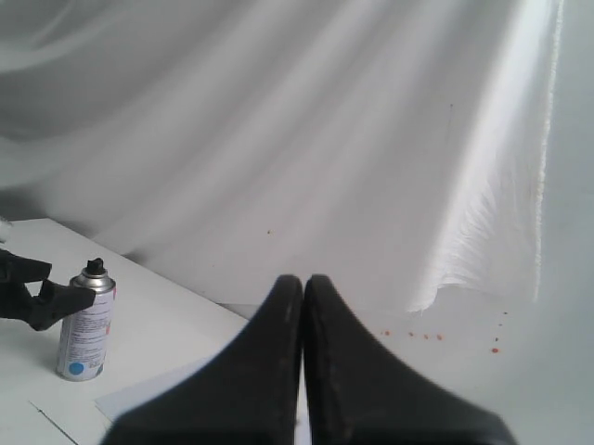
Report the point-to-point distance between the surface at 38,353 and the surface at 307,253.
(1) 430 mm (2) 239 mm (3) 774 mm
1
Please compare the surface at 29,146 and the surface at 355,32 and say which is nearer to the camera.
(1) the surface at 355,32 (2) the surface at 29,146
1
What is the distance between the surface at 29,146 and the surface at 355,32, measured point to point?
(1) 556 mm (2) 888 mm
2
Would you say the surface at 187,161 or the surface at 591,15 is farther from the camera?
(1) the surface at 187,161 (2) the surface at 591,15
1
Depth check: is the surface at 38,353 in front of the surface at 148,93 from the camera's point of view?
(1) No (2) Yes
2
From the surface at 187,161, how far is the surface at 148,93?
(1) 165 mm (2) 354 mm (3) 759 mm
1
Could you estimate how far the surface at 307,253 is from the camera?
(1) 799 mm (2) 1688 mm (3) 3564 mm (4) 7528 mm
1
